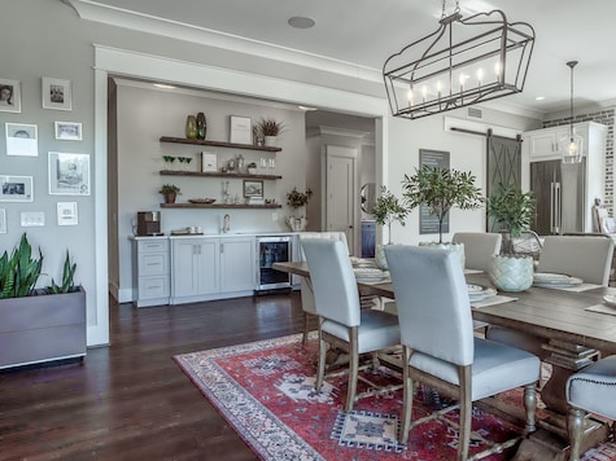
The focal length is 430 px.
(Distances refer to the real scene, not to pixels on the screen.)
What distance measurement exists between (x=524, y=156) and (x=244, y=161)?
4599 millimetres

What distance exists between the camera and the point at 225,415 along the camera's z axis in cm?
242

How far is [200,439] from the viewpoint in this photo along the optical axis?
2.18 meters

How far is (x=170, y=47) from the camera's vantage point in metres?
4.01

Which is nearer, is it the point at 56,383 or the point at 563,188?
the point at 56,383

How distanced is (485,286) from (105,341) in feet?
10.2

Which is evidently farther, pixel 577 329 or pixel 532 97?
pixel 532 97

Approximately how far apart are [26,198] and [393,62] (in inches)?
154

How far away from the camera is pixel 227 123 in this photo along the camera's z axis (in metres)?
6.17

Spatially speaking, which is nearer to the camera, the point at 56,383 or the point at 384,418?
the point at 384,418

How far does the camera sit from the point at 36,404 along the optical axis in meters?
2.62

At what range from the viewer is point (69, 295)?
3.25 m

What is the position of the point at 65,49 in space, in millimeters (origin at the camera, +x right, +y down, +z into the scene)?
(-1953, -1462, 3557)

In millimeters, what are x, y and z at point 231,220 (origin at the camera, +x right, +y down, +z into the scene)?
(-1102, -142, 6275)

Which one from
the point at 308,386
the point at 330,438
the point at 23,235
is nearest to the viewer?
the point at 330,438

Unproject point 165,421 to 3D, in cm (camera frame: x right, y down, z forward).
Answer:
(-77, 104, 237)

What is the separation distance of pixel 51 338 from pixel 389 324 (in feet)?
8.09

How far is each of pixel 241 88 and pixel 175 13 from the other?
876 mm

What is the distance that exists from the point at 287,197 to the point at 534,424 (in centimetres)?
504

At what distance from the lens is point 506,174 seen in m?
6.86

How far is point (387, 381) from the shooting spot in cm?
283

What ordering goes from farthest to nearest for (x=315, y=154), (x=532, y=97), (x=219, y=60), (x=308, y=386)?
(x=315, y=154) > (x=532, y=97) > (x=219, y=60) > (x=308, y=386)

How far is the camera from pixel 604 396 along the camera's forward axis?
5.02 ft
